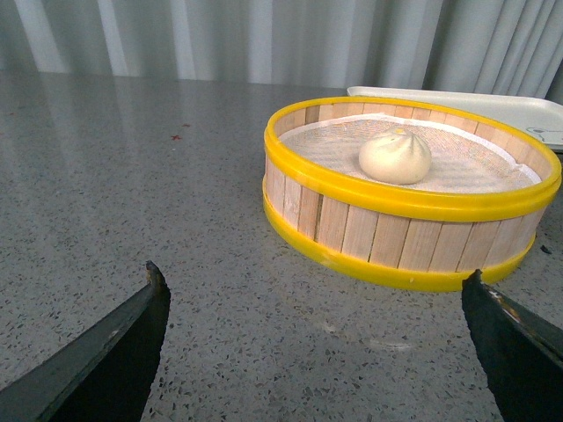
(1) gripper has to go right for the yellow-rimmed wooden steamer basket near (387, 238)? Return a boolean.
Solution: True
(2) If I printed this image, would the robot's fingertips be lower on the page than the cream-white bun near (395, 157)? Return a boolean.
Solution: True.
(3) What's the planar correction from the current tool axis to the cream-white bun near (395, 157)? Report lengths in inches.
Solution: It's 3.1 inches right and 1.0 inches down.
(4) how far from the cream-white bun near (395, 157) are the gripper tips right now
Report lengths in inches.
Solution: Looks like 7.7 inches.
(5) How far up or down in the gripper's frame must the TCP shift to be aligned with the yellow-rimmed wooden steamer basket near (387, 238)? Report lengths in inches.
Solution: The gripper should go 1.7 inches down.
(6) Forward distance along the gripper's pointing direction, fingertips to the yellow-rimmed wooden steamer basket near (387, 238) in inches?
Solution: Around 3.6 inches to go.
